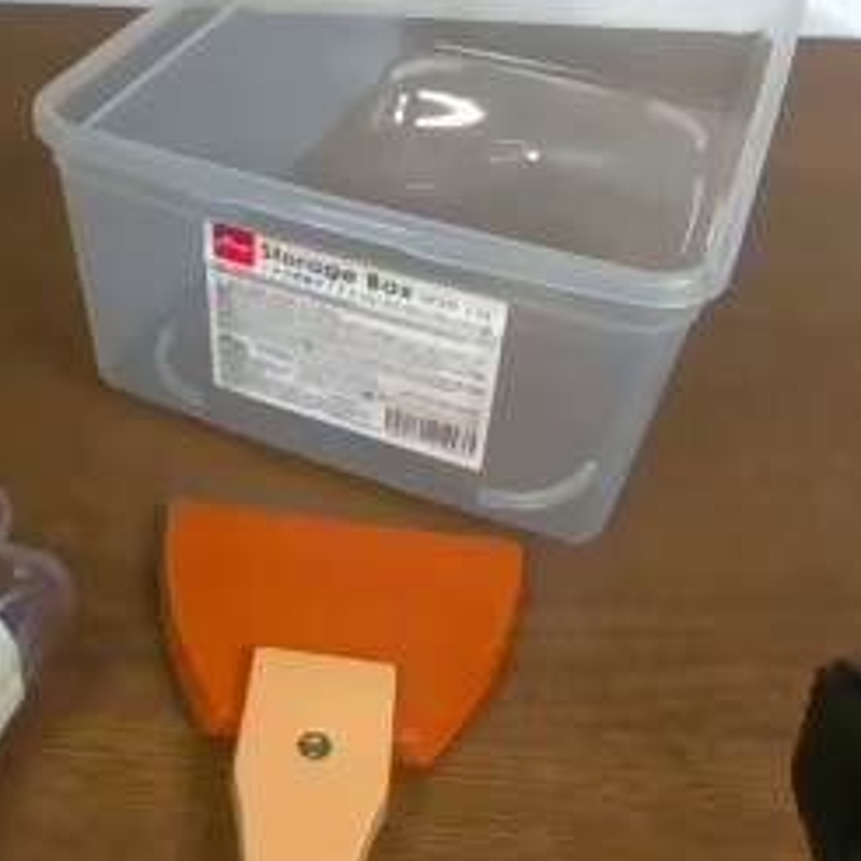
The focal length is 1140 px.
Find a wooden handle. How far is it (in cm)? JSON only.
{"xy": [337, 656], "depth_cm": 27.3}
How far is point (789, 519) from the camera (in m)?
0.32
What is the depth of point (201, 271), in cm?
30.3
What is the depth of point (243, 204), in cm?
28.0
